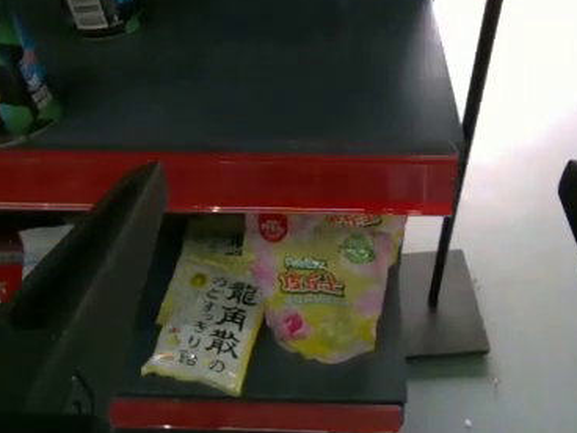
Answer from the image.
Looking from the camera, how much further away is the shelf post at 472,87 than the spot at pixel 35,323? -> 69.9 cm
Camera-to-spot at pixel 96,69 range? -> 40.0 cm
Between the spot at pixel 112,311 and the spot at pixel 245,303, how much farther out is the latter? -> 61.1 cm
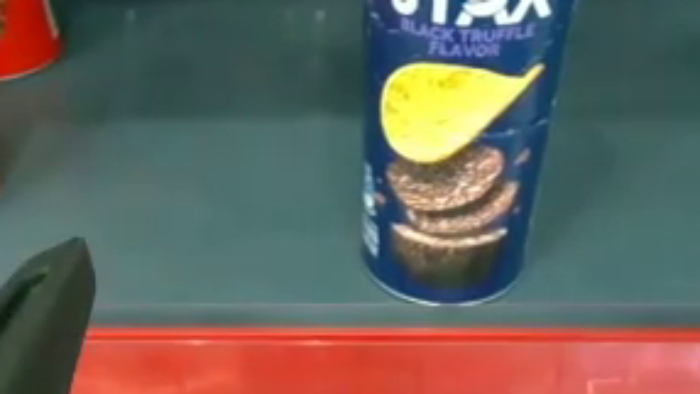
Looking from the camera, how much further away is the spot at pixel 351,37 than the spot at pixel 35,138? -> 8.1 cm
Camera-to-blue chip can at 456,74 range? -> 24.2 cm
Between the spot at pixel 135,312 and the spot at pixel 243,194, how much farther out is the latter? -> 6.0 cm
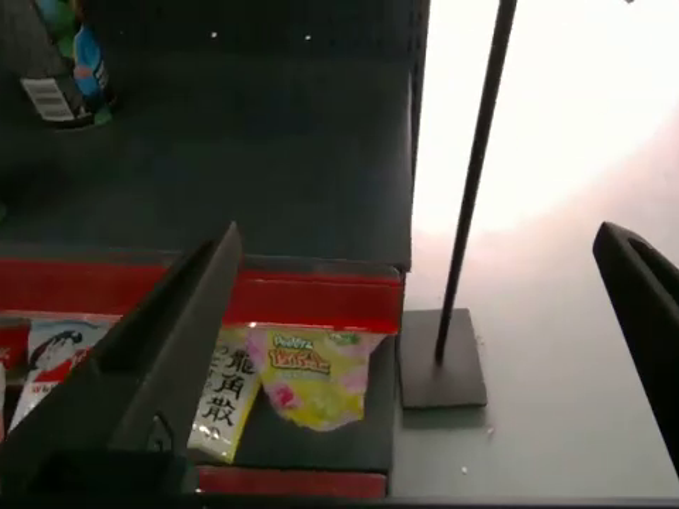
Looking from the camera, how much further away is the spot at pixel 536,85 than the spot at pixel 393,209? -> 161.6 cm
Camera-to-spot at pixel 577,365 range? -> 117.6 cm
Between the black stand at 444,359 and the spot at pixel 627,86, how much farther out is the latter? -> 71.9 cm
